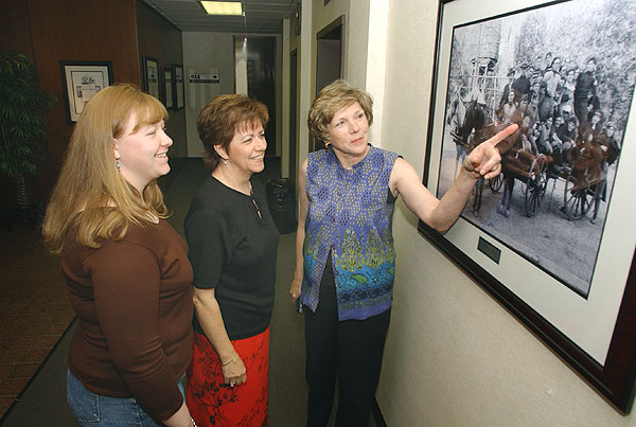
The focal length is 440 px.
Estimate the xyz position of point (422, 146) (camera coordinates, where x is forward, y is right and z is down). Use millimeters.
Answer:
(1628, 389, -249)

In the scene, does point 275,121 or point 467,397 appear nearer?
point 467,397

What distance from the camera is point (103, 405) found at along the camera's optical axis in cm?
114

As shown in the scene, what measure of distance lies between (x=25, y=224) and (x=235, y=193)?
16.0ft

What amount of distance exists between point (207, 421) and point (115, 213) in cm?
93

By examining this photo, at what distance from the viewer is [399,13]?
6.13 ft

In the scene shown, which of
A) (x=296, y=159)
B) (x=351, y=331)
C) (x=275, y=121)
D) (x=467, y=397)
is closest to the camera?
(x=467, y=397)

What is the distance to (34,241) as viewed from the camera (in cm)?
474

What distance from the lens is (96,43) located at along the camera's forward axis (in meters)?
5.48

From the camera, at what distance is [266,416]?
1.77 m

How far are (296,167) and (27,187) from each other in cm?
328

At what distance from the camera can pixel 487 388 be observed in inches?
47.9

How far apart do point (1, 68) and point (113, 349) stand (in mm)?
4841

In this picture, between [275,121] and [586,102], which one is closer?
[586,102]

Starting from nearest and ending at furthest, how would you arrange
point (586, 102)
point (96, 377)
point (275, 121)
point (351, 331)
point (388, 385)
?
1. point (586, 102)
2. point (96, 377)
3. point (351, 331)
4. point (388, 385)
5. point (275, 121)

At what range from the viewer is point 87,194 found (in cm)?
107

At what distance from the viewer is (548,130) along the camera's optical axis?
2.95 ft

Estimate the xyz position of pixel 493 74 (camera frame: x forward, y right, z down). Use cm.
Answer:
(110, 44, -35)

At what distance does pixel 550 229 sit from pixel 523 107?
28 cm

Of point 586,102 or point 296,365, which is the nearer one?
point 586,102

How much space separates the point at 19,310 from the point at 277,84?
23.6 feet

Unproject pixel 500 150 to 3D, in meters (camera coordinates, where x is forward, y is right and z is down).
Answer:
(1.07, 0.45, -0.15)

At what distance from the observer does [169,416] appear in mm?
1121
